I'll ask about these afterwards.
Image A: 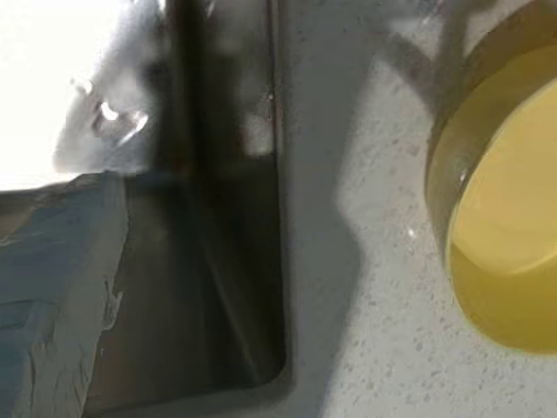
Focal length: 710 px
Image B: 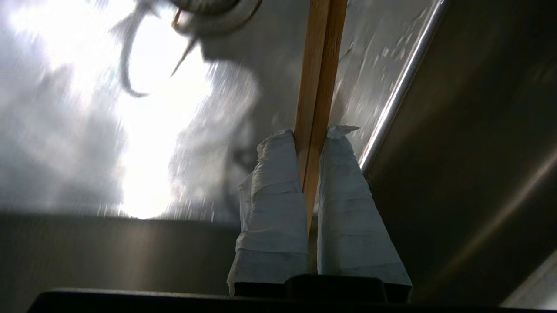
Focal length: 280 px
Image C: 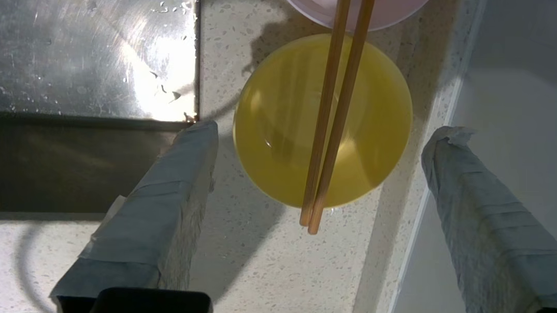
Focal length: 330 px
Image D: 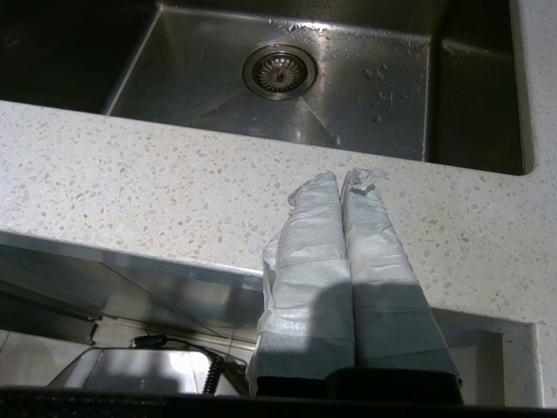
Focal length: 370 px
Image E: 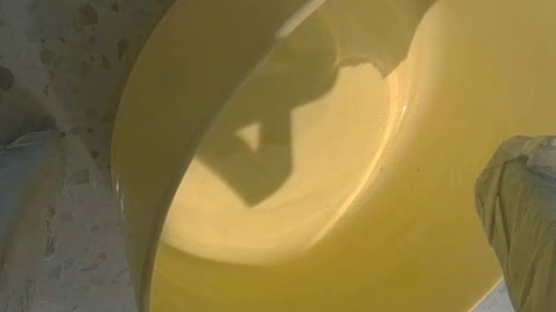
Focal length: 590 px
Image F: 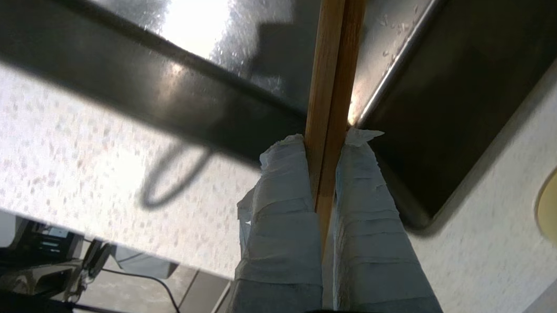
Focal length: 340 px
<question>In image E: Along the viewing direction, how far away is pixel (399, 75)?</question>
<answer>about 16.2 cm</answer>
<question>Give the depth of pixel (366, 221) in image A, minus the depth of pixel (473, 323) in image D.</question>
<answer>6.4 cm</answer>
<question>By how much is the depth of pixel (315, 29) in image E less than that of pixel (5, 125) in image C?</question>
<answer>29.4 cm</answer>
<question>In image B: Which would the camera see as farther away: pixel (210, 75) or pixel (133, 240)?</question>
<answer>pixel (133, 240)</answer>
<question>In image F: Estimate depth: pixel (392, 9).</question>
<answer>about 41.4 cm</answer>
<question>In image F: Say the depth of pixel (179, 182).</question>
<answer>about 24.2 cm</answer>
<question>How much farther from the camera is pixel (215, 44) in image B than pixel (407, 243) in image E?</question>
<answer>9.7 cm</answer>
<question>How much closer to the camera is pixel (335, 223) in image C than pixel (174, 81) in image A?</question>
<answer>13.7 cm</answer>
